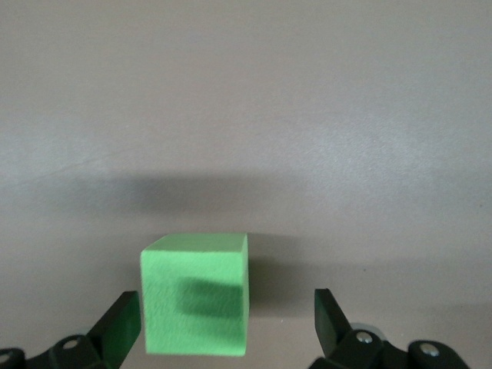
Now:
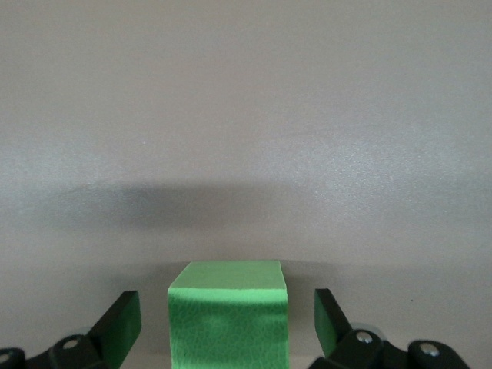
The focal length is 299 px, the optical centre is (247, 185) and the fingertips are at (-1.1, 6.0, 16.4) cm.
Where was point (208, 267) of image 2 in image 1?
[182, 237]
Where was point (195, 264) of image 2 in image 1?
[171, 235]
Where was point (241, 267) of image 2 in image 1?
[213, 238]
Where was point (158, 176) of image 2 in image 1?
[140, 157]
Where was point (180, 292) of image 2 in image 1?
[151, 254]
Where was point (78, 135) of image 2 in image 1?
[67, 119]
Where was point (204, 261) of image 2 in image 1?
[180, 233]
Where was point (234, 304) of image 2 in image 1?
[196, 265]
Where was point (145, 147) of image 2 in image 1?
[128, 131]
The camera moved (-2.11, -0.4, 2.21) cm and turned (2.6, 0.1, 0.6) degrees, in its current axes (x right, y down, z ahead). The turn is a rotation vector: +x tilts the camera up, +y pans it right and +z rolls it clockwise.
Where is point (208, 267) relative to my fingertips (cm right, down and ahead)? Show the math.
Match in image 1: (182, 237)
Lens distortion: small
Without the rotation = (182, 237) rotated by (-2.6, -0.1, -0.6) degrees = (181, 252)
Parallax in x = 181 - 208 = -27 px
Pixels from centre = 181 - 247 = -66 px
Depth = (focal length * move right - pixels from centre * move ahead) / parallax = (299 * (-2.11) - (-66) * 2.21) / (-27) = (-630.89 - (-145.86)) / (-27) = -485.03 / (-27) = 18.0 cm
Right of the camera = (x - centre x) * depth / focal length = (208 - 247) * 18.0 / 299 = -2.3 cm
Down from the camera = (y - centre y) * depth / focal length = (267 - 185) * 18.0 / 299 = 4.9 cm
Offset = (right, down, depth) - fingertips = (-2.3, 4.9, 18.0) - (-1.1, 6.0, 16.4) = (-1.2, -1.1, 1.6) cm
Would the fingertips close on that exact spot? no
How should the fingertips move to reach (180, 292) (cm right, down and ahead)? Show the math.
Match in image 1: (151, 254)
Lens distortion: small
Without the rotation = (151, 254) rotated by (-2.6, -0.1, -0.6) degrees = (150, 270)
Parallax in x = 150 - 180 = -30 px
Pixels from centre = 150 - 247 = -97 px
Depth = (focal length * move right - pixels from centre * move ahead) / parallax = (299 * (-2.11) - (-97) * 2.21) / (-30) = (-630.89 - (-214.37)) / (-30) = -416.52 / (-30) = 13.9 cm
Right of the camera = (x - centre x) * depth / focal length = (180 - 247) * 13.9 / 299 = -3.1 cm
Down from the camera = (y - centre y) * depth / focal length = (292 - 185) * 13.9 / 299 = 5.0 cm
Offset = (right, down, depth) - fingertips = (-3.1, 5.0, 13.9) - (-1.1, 6.0, 16.4) = (-2.0, -1.0, -2.5) cm
Would the fingertips close on that exact spot? maybe
